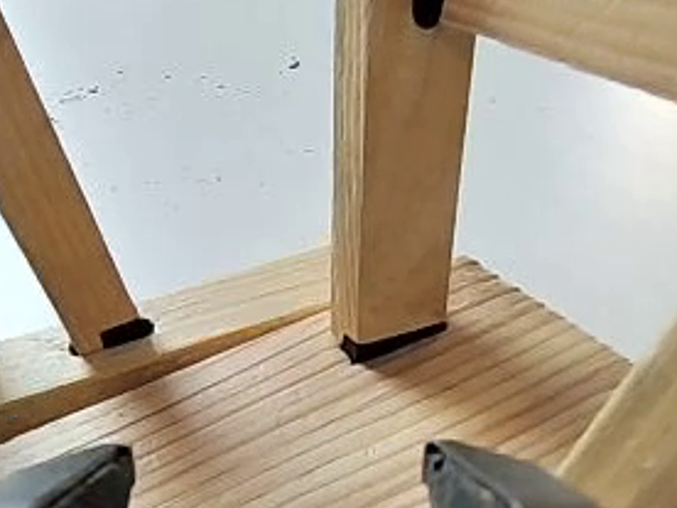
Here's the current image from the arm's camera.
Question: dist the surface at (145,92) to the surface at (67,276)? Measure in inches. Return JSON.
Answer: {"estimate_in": 10.9}

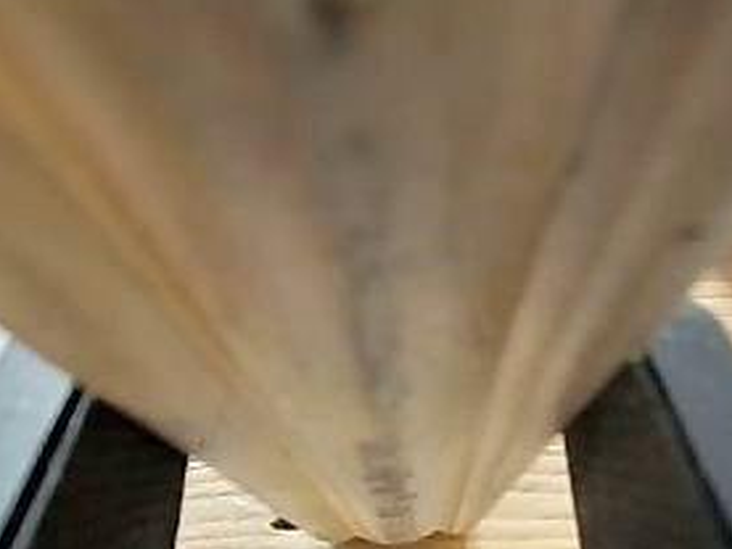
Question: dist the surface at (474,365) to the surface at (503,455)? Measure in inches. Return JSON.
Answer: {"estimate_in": 1.1}

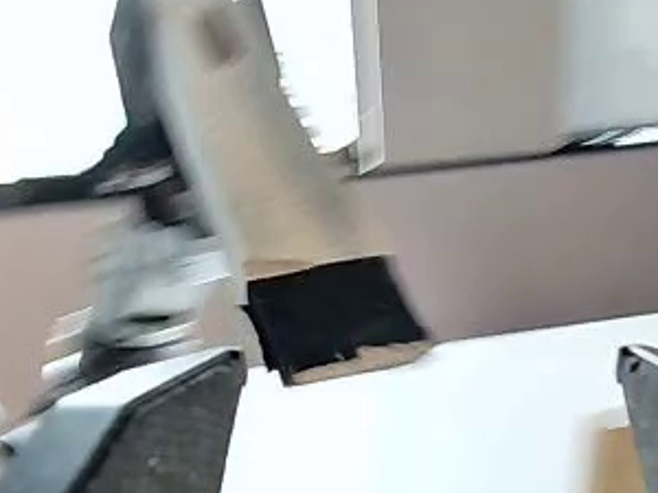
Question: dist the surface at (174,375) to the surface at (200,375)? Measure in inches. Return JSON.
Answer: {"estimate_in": 0.2}

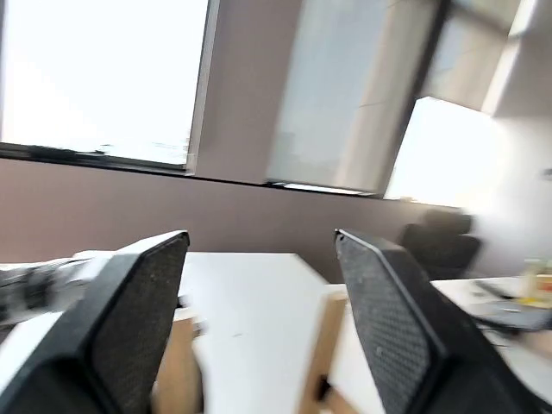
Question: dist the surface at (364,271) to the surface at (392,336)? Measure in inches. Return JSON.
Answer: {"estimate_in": 0.8}

